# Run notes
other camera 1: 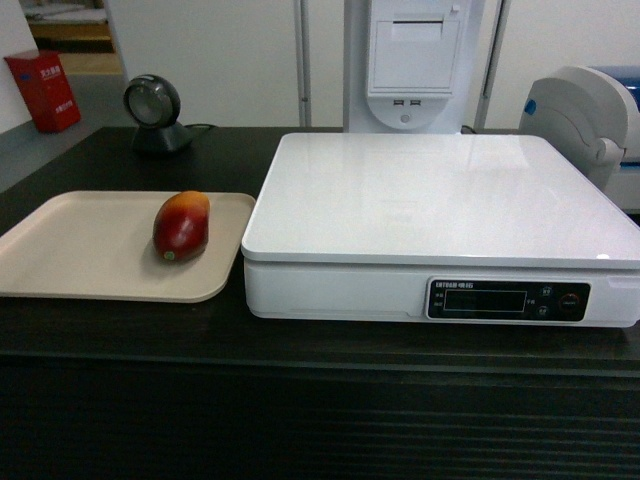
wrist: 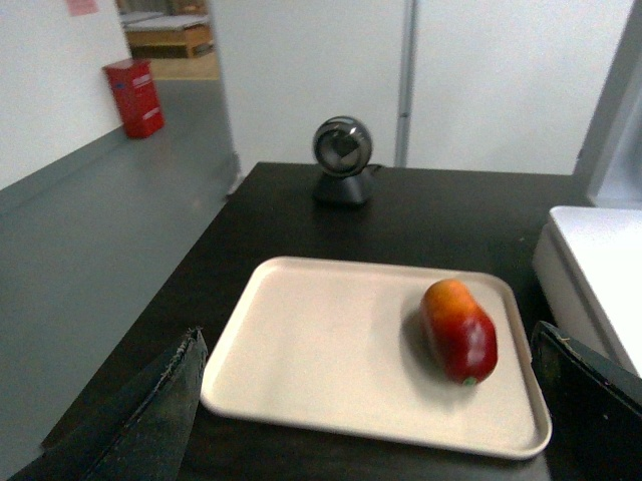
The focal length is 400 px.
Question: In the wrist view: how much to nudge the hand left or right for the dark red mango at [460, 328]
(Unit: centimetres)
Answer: right by 10.6 cm

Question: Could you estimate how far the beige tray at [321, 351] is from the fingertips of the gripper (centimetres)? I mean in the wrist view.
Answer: 32.0 cm

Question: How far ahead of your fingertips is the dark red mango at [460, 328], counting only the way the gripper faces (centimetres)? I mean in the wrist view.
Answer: 19.3 cm

